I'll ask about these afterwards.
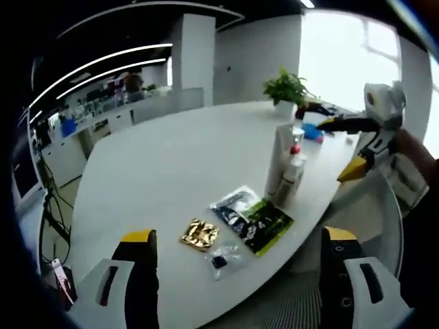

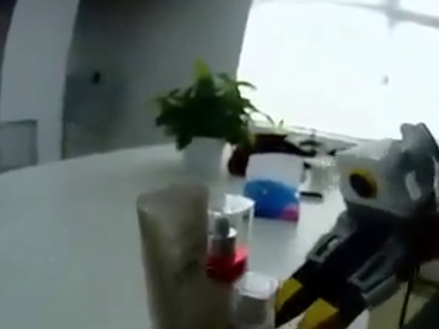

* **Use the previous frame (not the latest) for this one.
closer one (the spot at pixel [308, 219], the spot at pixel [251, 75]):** the spot at pixel [308, 219]
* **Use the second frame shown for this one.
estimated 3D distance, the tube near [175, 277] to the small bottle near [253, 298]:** 57 millimetres
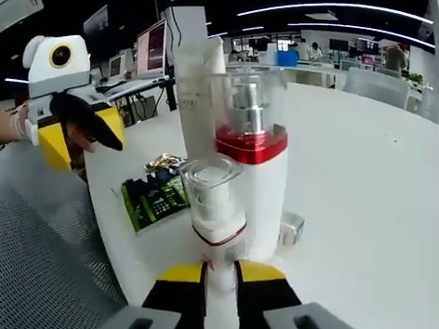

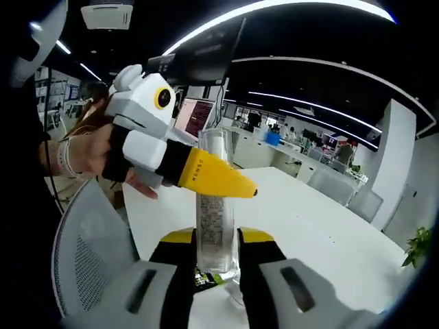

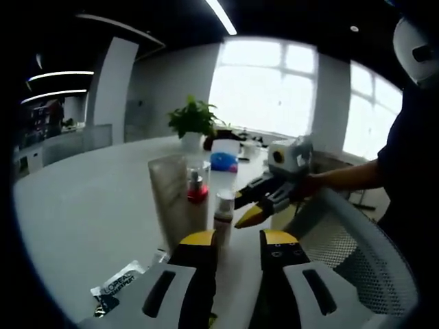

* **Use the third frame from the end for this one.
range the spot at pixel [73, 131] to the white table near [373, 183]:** 416 millimetres
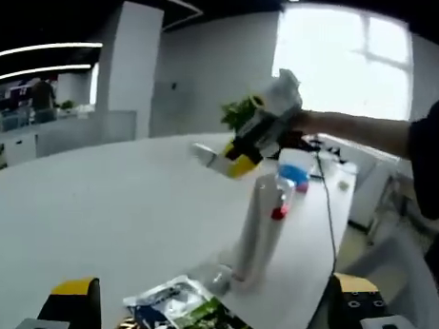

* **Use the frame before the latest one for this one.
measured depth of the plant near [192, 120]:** 877 millimetres
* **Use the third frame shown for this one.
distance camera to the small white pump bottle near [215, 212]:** 98 millimetres
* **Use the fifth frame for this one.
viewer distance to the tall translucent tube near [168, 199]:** 127 millimetres
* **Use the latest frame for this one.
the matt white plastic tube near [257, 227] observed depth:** 222 millimetres
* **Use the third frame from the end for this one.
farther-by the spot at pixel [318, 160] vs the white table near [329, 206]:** 2333 millimetres
